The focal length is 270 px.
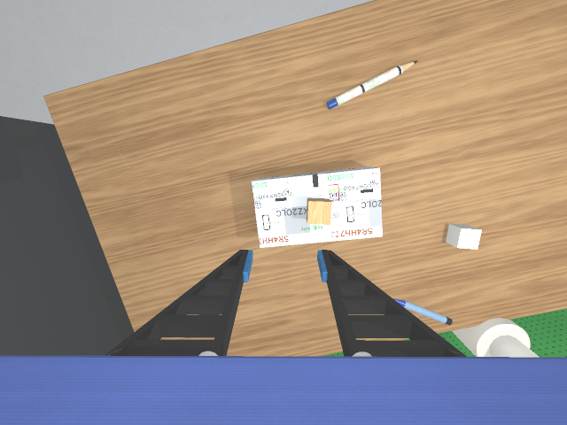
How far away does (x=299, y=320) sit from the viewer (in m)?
0.48

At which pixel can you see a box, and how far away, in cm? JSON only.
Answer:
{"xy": [291, 202], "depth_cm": 37.9}

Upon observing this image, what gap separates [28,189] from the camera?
49.9 cm

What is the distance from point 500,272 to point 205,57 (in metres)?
0.59

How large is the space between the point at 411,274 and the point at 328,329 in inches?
6.95

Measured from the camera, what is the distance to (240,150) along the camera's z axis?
42.7 centimetres

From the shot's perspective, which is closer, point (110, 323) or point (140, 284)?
point (140, 284)

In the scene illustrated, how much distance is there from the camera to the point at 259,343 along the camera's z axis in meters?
0.49

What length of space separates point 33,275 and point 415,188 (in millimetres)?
674

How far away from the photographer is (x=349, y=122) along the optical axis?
0.41m

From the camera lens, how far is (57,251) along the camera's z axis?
526 mm

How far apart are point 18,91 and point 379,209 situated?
1.76 meters

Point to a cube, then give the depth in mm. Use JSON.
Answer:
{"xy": [463, 236], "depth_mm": 411}

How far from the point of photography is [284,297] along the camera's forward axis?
0.47 meters

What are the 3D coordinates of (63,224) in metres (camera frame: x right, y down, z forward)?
(-0.456, 0.025, 0.553)

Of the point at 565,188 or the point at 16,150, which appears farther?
the point at 16,150

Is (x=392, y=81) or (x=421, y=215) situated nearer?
(x=392, y=81)

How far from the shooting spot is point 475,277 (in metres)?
0.46

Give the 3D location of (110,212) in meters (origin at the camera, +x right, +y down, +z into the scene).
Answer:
(-0.294, 0.001, 0.453)

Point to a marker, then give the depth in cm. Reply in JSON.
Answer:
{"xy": [368, 85], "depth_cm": 39.2}

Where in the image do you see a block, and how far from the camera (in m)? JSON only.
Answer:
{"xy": [319, 211], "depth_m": 0.350}
